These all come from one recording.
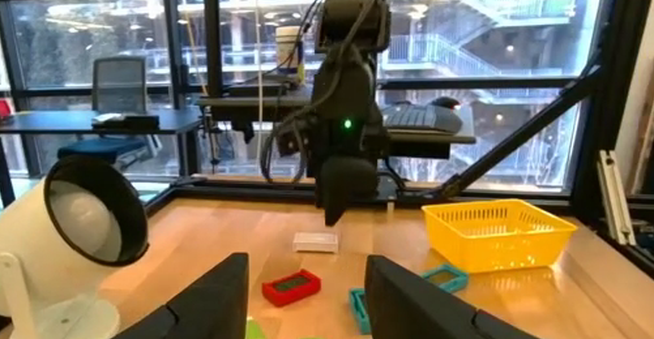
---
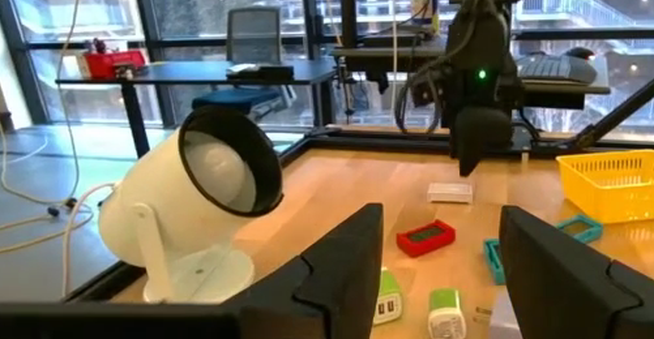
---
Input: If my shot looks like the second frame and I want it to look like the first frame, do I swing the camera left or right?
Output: Right.
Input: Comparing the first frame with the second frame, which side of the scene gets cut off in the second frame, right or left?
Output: Right.
